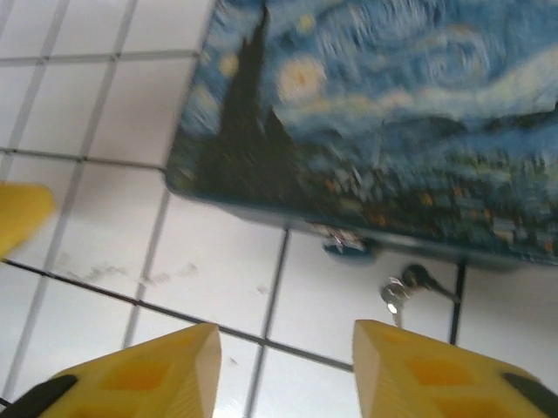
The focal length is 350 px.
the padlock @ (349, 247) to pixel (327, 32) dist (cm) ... 10
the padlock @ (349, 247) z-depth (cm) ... 17
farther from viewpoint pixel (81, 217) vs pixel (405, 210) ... pixel (81, 217)
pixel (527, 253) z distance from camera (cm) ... 11
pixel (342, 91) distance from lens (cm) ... 14
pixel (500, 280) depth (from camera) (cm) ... 17
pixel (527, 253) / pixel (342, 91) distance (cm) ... 9
